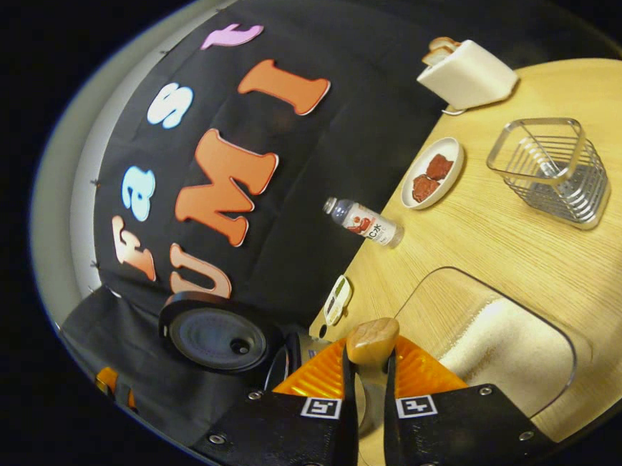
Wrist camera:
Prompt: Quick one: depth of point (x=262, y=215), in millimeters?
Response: 730

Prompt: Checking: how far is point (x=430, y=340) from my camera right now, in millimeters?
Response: 250

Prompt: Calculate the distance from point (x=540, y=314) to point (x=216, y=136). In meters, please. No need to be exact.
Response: 0.87

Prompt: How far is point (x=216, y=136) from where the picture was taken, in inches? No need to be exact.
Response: 26

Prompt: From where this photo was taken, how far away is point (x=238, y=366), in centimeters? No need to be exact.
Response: 46

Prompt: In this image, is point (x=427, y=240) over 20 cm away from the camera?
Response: Yes.

